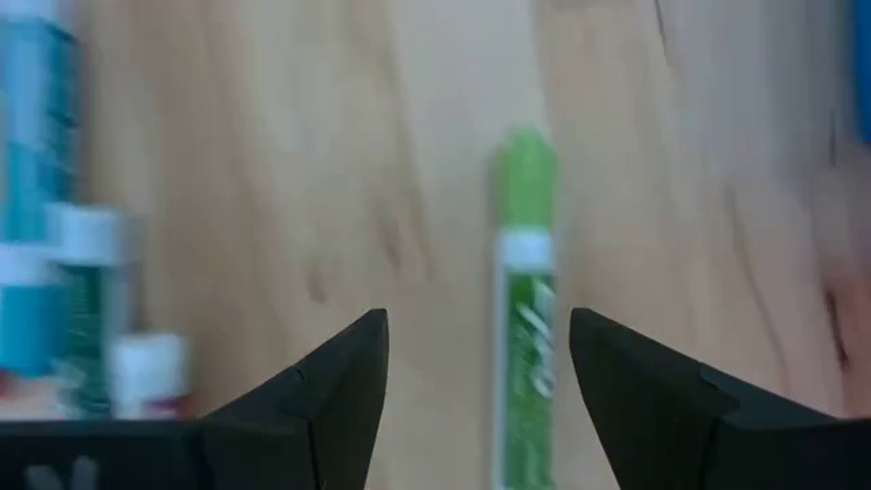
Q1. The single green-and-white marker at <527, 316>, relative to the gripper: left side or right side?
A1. Right

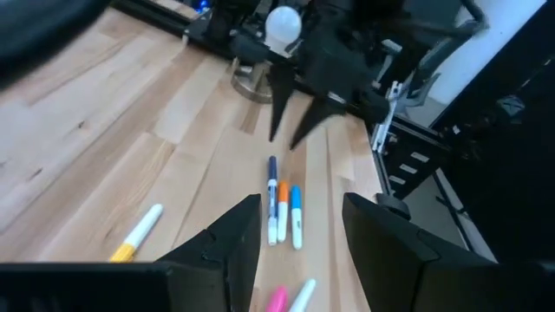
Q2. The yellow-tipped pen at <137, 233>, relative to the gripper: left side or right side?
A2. Left

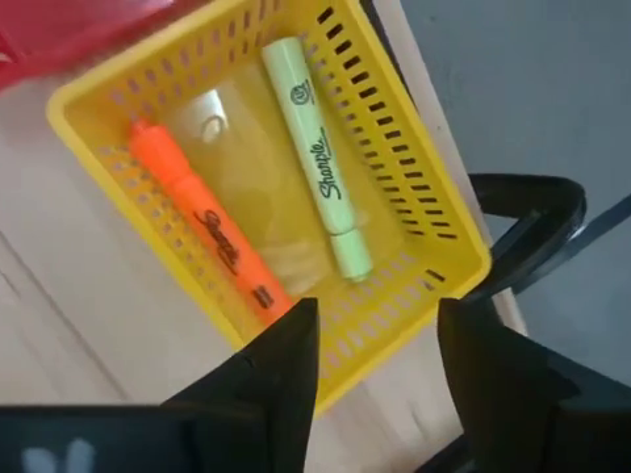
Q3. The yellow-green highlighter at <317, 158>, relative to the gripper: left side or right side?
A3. Left

